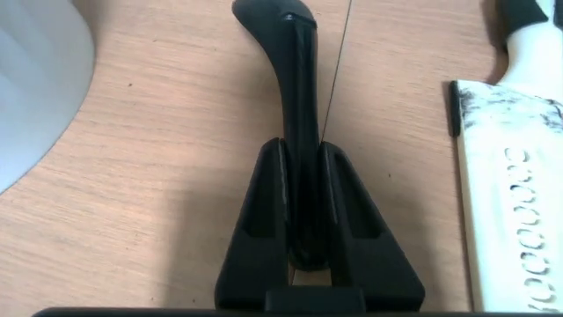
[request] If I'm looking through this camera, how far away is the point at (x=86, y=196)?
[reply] 15.3 centimetres
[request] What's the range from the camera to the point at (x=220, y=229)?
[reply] 14.7 centimetres
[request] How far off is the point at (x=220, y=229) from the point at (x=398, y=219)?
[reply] 9.0 centimetres
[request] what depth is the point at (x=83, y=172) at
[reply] 15.3 centimetres
